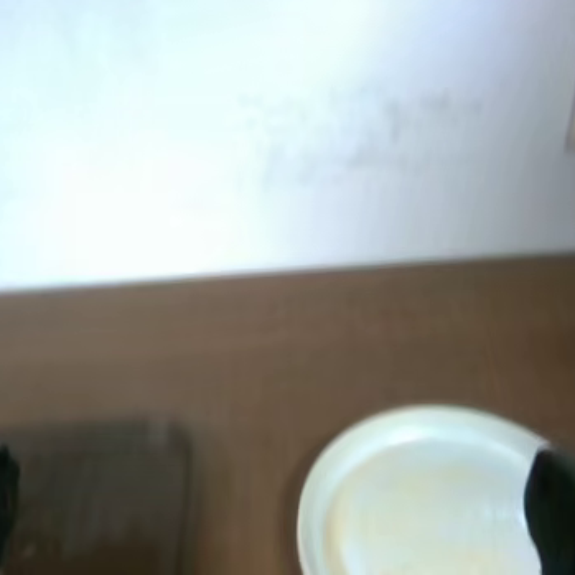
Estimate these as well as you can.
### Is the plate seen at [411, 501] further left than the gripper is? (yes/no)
no

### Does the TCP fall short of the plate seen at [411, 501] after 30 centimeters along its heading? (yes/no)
no

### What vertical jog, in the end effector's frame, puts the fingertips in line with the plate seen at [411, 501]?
down by 21.1 centimeters

